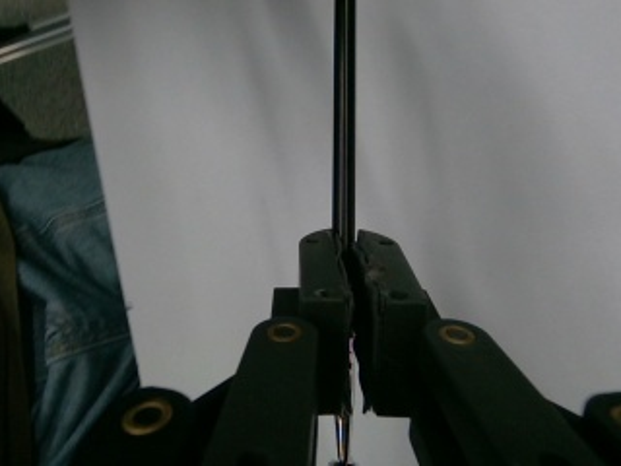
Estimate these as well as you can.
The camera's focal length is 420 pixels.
Operator: does the stick seen at (344, 117) sit closer to the lens than the point at (20, 202) does
Robot: yes
Operator: Compute the depth of the point at (400, 76) in camera coordinates.
Robot: 0.199 meters
Operator: Which one's nearer, the point at (74, 127) or the point at (63, 356)?
Robot: the point at (63, 356)
Operator: camera to the point at (24, 74) distance pls
Robot: 1.082 meters
